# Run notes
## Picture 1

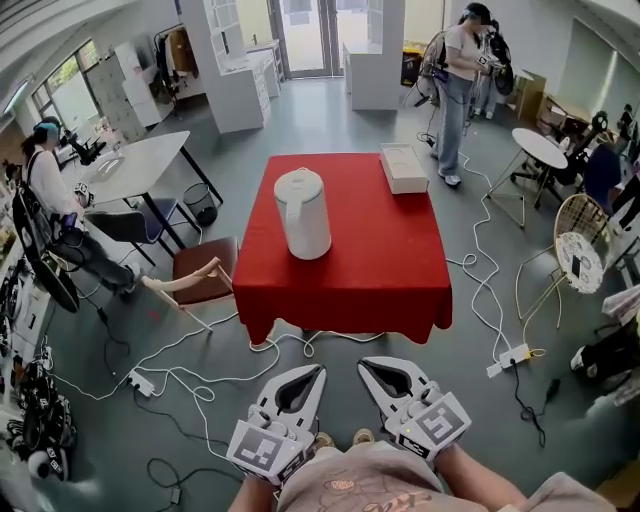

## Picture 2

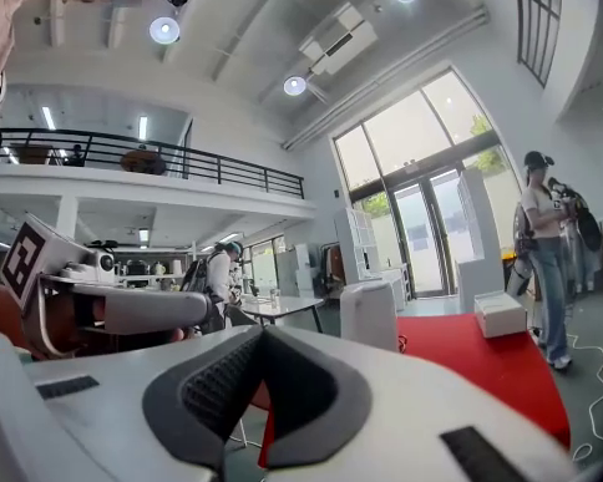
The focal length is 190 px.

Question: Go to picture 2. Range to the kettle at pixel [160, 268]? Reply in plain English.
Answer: The kettle at pixel [160, 268] sits about 2.10 m away.

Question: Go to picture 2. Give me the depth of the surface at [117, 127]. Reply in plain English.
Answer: Around 2.81 m.

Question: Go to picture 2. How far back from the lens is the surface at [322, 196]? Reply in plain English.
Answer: Its depth is about 4.32 m.

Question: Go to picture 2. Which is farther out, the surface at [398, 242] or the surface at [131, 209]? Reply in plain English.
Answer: It would be the surface at [398, 242].

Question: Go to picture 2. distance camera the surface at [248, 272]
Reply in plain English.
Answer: About 6.00 m.

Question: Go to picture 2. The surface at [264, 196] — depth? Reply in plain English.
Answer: 3.54 m.

